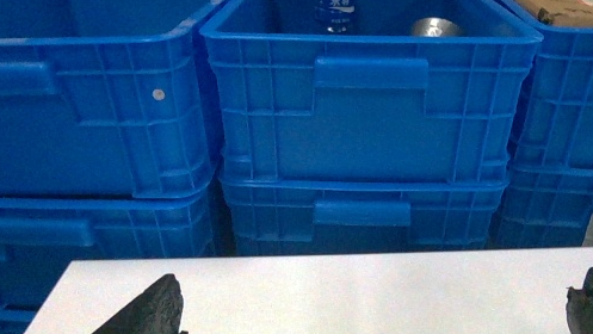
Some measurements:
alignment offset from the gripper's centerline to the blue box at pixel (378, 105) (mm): 31 right and 111 down
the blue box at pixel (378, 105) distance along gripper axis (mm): 356
